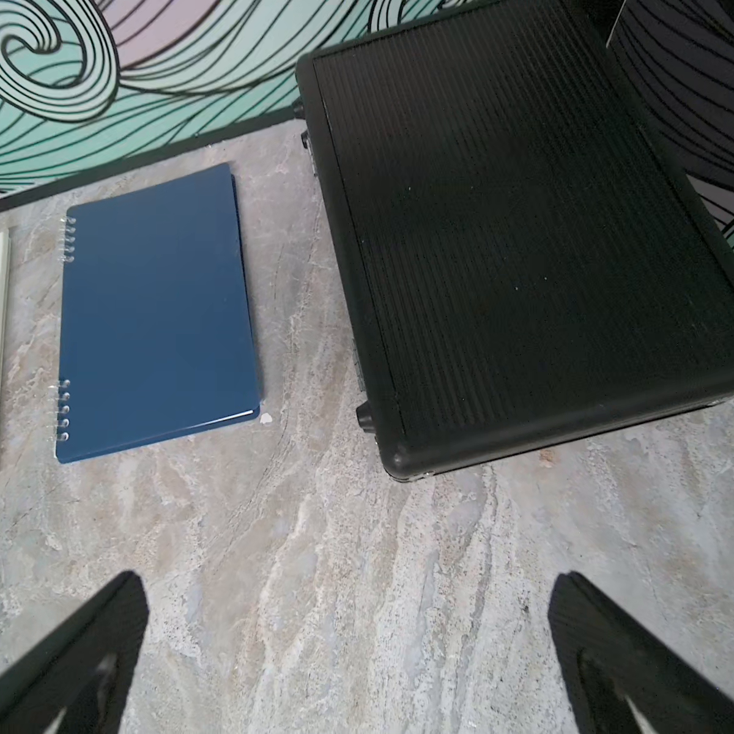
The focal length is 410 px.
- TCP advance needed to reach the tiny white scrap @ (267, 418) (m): 0.18
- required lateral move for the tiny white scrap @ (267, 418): left
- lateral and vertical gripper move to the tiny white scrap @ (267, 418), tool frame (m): 0.05 to the left, 0.08 down
